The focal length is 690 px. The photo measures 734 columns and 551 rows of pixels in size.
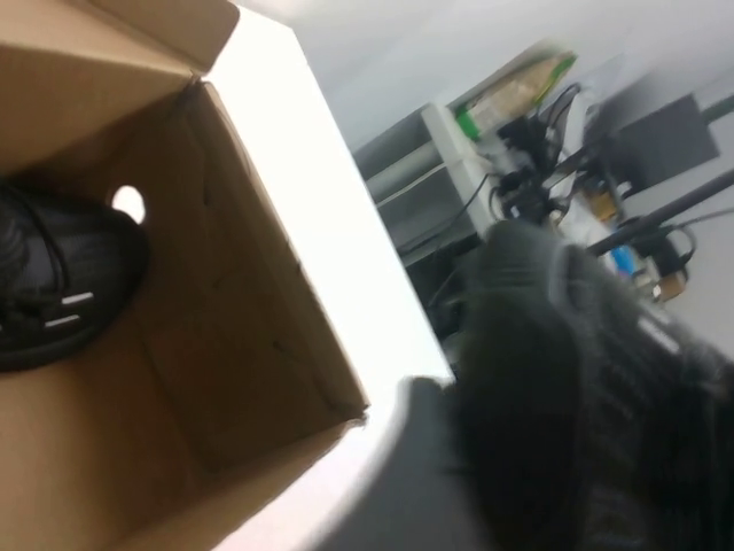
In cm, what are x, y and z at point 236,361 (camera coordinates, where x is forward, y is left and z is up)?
(40.4, 7.3, -4.0)

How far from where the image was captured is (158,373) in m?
0.430

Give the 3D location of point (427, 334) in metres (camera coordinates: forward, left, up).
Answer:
(0.794, -0.073, -0.050)

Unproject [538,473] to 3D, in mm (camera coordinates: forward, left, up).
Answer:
(80, -20, -21)

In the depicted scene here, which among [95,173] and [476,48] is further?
[476,48]

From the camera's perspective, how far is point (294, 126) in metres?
0.751

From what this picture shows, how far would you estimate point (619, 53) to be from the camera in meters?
1.554

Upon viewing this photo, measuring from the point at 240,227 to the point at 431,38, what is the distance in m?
0.782

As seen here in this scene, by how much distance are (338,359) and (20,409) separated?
16.2 cm

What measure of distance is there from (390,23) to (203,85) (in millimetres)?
646

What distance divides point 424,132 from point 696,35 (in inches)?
31.03

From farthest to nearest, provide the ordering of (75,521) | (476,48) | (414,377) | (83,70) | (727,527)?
1. (476,48)
2. (414,377)
3. (75,521)
4. (83,70)
5. (727,527)

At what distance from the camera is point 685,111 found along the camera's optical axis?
6.470 ft

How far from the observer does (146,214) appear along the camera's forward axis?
0.418m

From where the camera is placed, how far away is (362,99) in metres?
1.166

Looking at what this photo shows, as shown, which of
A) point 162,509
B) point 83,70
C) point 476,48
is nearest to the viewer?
point 83,70

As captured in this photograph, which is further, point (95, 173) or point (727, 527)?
point (95, 173)

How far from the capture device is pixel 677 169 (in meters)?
2.051

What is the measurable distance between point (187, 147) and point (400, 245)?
125.3cm

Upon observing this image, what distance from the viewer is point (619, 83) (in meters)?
1.790

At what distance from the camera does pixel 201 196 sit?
0.395m

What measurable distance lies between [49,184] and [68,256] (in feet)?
0.317
